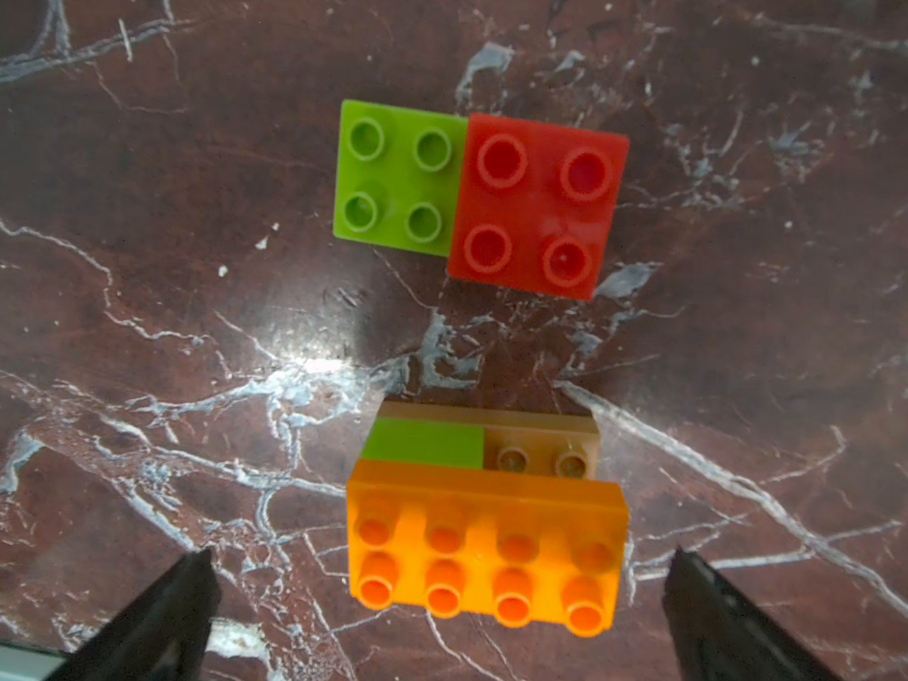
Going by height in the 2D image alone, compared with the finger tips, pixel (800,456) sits higher.
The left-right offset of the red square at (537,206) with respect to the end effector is 0.8 in right.
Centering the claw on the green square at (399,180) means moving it 0.4 in left and 2.5 in up.
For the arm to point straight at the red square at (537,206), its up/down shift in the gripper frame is 2.5 in up.
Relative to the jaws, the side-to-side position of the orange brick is 0.4 in right.
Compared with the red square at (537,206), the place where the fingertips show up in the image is lower.
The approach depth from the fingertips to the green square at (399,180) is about 2.1 in.
